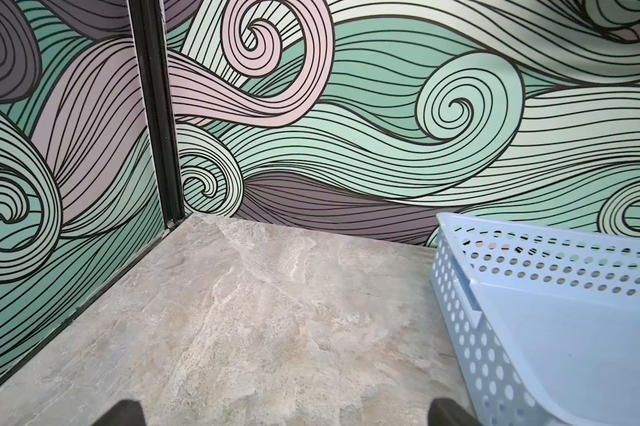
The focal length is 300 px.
<question>The light blue basket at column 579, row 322 within 80 cm of the fingers' ends? Write 1 for yes and 0 for no.</question>
<answer>1</answer>
